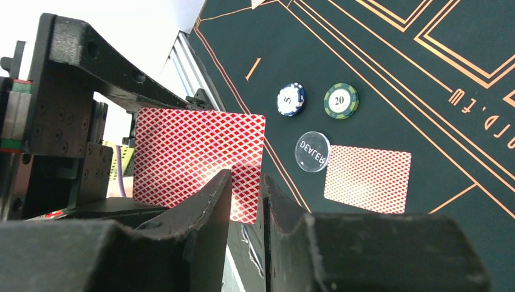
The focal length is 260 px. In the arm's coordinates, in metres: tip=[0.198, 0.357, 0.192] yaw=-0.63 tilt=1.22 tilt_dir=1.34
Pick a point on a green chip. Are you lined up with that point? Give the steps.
Green chip: at (342, 98)
Spot straight below the gripper: (373, 181)
Offset right in the picture: about -0.024 m
Offset up in the picture: about 0.092 m
Picture right, in the arm's axes = (cos(yaw), sin(yaw)) = (cos(-0.63), sin(-0.63)) = (0.808, -0.589)
Picture up, in the arm's axes = (-sin(yaw), cos(yaw)) = (0.589, 0.808)
Move = offset right * picture right + offset up * picture up = -0.024 * (0.808, -0.589) + 0.092 * (0.589, 0.808) = (0.035, 0.088) m
Target = tip + move = (0.198, 0.357) + (0.035, 0.088) = (0.233, 0.445) m
Length of the move = sqrt(0.035^2 + 0.088^2) = 0.095 m
Lined up (within 0.02 m)? 0.095 >= 0.02, so no
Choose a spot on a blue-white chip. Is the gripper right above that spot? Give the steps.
Blue-white chip: at (292, 93)
Spot straight below the gripper: (373, 181)
Offset right in the picture: about -0.089 m
Offset up in the picture: about 0.114 m
Picture right, in the arm's axes = (cos(yaw), sin(yaw)) = (cos(-0.63), sin(-0.63)) = (0.808, -0.589)
Picture up, in the arm's axes = (-sin(yaw), cos(yaw)) = (0.589, 0.808)
Move = offset right * picture right + offset up * picture up = -0.089 * (0.808, -0.589) + 0.114 * (0.589, 0.808) = (-0.005, 0.145) m
Target = tip + move = (0.198, 0.357) + (-0.005, 0.145) = (0.193, 0.502) m
Length of the move = sqrt((-0.005)^2 + 0.145^2) = 0.145 m
Lined up (within 0.02 m)? 0.145 >= 0.02, so no
